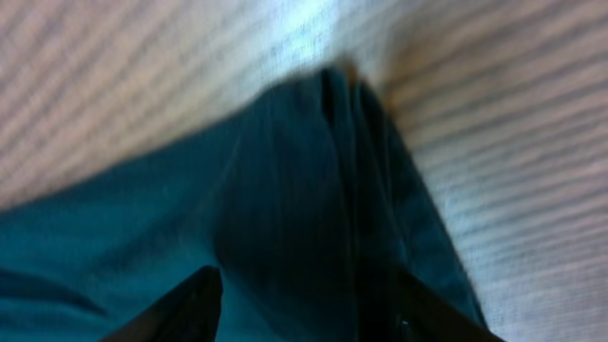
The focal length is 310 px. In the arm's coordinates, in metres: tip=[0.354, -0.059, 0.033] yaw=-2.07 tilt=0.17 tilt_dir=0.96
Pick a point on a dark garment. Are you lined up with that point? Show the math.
Dark garment: pixel (281, 199)
Where the gripper would land: (316, 219)
Error right in the picture ≈ -0.015 m
Error up in the picture ≈ 0.008 m
Picture right, in the arm's axes = (cos(yaw), sin(yaw)) = (cos(-2.07), sin(-2.07)) = (-0.479, -0.878)
Picture up, in the arm's axes = (-sin(yaw), cos(yaw)) = (0.878, -0.479)
Move = error right × picture right + error up × picture up = -0.015 × (-0.479, -0.878) + 0.008 × (0.878, -0.479) = (0.014, 0.009) m
Target = tip + move = (0.354, -0.059) + (0.014, 0.009) = (0.368, -0.050) m
Length of the move = √(0.014² + 0.009²) = 0.017 m
Lined up (within 0.02 m)? 0.017 < 0.02, so yes
